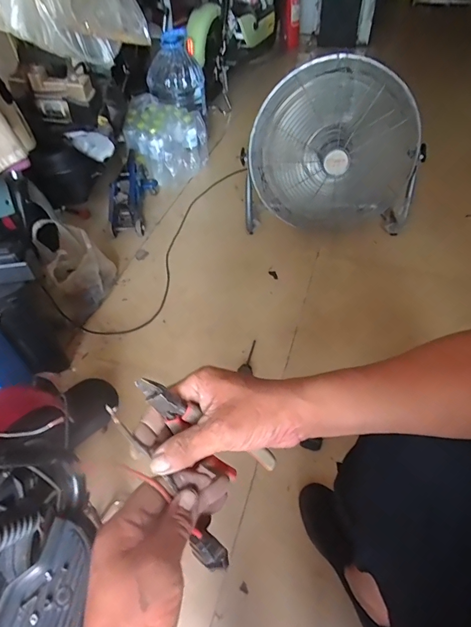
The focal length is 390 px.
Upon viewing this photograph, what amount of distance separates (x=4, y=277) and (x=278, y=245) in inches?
30.54

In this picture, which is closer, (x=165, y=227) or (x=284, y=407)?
(x=284, y=407)

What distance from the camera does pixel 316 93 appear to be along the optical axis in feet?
3.63

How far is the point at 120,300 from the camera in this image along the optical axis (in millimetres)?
1174

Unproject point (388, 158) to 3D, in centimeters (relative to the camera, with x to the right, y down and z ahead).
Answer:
(45.2, -45.6, 115.2)

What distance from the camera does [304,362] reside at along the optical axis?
3.436 ft

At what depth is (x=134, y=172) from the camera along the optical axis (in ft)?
4.61

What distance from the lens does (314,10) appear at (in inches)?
89.81

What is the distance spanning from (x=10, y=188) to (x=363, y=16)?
2.28 meters

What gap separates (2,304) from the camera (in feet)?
2.69

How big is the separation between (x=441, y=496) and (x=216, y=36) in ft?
6.24

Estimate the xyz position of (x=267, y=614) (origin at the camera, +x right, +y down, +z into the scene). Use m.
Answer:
(0.057, 0.533, 0.692)

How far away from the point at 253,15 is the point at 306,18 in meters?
0.69

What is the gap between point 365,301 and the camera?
126.6 cm

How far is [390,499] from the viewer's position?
0.48 metres

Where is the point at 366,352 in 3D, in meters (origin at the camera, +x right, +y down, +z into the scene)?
(0.407, 0.121, 1.218)

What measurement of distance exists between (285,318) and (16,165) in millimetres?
761

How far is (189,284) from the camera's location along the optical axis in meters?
1.20

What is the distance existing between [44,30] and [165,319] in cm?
70.5

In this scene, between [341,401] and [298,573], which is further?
[298,573]

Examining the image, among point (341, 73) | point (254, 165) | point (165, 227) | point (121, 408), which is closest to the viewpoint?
point (121, 408)

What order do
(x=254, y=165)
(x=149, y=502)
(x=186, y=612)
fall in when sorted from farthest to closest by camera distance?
1. (x=254, y=165)
2. (x=186, y=612)
3. (x=149, y=502)

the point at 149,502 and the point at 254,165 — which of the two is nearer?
the point at 149,502
